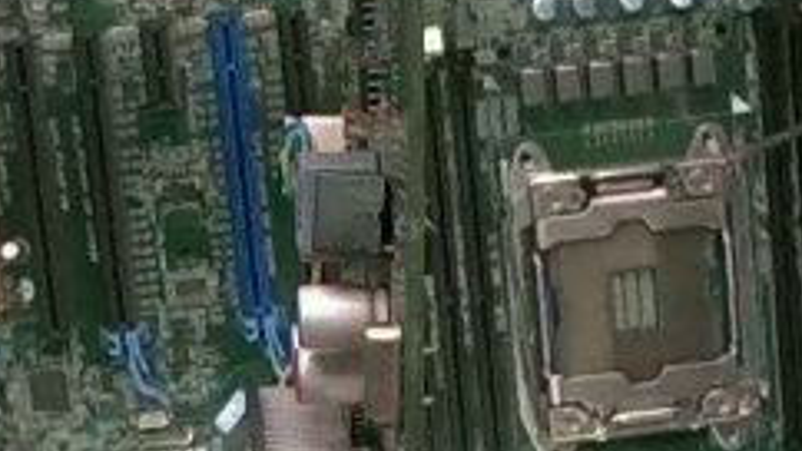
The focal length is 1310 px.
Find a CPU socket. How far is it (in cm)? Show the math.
Position in the image: (624, 253)
Edge pixels: (612, 170), (647, 433)
Size in the image = √((647 - 612)² + (433 - 170)²) = 265 px
Actual size ≈ 8.2 cm
Depth = focal length · actual size / size in the image = 1310 · 8.2 / 265 = 40.5 cm
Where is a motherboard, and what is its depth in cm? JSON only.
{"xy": [137, 137], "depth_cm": 39.5}
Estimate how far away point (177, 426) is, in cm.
40.2
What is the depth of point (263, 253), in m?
0.392
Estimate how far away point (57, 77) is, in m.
0.393
